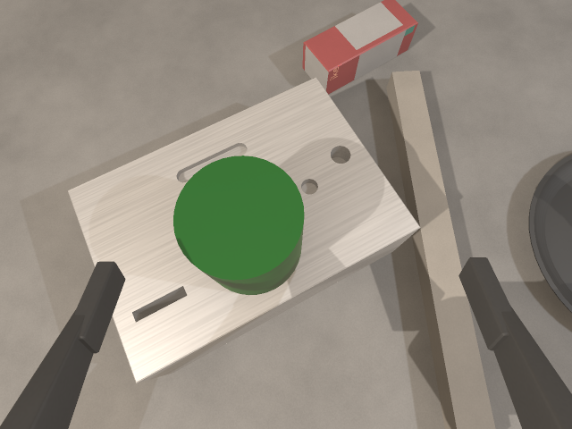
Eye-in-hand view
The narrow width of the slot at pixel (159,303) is 0.5 centimetres.
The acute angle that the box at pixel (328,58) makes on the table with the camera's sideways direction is 33°.
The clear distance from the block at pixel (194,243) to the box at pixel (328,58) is 2.8 centimetres.
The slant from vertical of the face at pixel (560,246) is 90°.
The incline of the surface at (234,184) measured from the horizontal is 0°.
